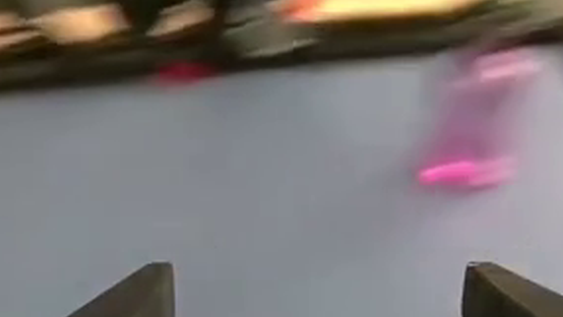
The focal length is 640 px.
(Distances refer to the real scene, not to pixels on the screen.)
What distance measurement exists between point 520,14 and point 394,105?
0.241 metres

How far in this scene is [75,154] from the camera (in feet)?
1.795

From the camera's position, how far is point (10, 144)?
1.837ft

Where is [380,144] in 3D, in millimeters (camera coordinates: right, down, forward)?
(87, -12, 567)

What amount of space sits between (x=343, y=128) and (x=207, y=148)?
0.124 m

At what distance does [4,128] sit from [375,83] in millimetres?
357

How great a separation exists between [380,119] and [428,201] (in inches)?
4.87

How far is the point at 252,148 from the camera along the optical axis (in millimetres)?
558

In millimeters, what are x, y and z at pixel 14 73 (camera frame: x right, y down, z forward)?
(-263, -83, 633)

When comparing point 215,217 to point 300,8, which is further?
point 300,8

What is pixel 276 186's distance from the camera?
1.686 feet

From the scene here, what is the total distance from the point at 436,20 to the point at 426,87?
13.7 cm

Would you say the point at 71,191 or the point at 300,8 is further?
the point at 300,8

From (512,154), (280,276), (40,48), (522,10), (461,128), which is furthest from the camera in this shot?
(522,10)

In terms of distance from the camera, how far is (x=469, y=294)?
0.106 metres

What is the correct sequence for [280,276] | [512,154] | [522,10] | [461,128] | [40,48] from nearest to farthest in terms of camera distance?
1. [280,276]
2. [461,128]
3. [512,154]
4. [40,48]
5. [522,10]

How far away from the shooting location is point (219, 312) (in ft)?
1.333

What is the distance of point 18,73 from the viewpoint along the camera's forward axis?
2.075ft

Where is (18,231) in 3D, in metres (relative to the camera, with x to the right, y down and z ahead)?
(-0.193, 0.054, 0.468)

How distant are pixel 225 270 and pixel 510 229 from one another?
8.40 inches

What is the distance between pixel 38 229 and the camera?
1.536 ft

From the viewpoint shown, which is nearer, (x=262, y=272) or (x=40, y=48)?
(x=262, y=272)

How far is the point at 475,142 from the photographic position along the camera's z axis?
49.0 centimetres
